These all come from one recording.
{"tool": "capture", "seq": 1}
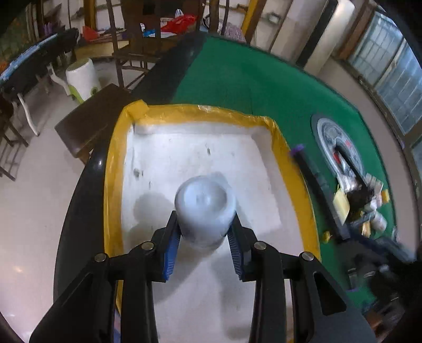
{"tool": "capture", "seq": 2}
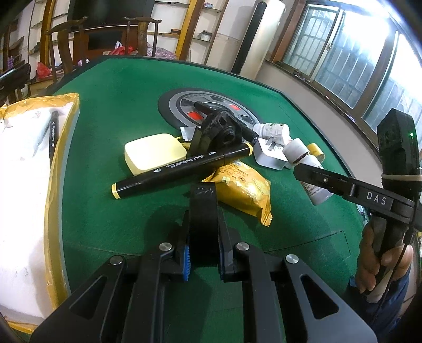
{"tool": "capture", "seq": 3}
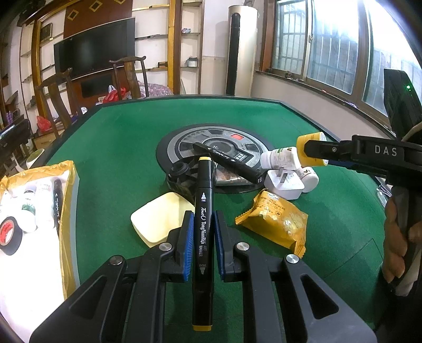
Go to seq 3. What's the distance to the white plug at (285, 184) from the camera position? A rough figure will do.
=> 0.19 m.
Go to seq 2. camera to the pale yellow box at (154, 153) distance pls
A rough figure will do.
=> 0.17 m.
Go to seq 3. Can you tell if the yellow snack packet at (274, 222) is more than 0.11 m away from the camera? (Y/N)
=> Y.
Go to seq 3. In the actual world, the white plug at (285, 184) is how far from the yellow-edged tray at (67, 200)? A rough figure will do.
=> 0.27 m.
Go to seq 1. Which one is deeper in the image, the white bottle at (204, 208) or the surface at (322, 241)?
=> The surface at (322, 241).
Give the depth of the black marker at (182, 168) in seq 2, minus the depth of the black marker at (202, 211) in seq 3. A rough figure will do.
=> 0.04 m.
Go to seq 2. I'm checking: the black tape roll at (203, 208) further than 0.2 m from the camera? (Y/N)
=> N.
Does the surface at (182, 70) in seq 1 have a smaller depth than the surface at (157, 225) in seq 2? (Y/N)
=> N.
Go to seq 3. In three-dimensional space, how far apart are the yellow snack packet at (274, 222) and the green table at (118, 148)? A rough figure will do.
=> 0.31 m.
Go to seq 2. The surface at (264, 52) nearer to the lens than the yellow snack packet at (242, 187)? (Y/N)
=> N.
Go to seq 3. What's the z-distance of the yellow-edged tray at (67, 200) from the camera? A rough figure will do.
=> 0.14 m.
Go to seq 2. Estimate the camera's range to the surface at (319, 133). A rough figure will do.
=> 0.45 m.
